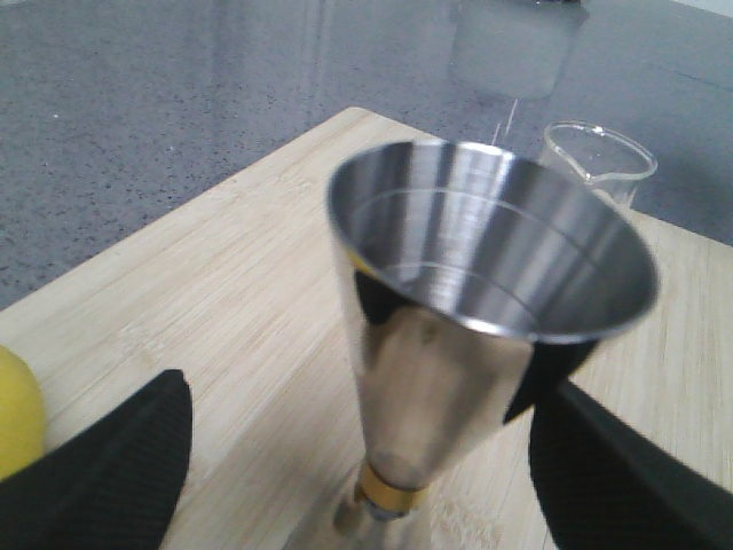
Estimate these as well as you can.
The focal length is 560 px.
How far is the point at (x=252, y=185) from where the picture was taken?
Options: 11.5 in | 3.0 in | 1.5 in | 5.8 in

11.5 in

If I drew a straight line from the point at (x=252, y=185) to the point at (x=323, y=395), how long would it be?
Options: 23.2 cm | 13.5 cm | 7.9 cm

13.5 cm

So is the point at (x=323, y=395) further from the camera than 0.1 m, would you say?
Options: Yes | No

Yes

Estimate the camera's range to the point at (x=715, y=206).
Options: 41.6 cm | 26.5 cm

41.6 cm

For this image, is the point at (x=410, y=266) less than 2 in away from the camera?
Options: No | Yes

No

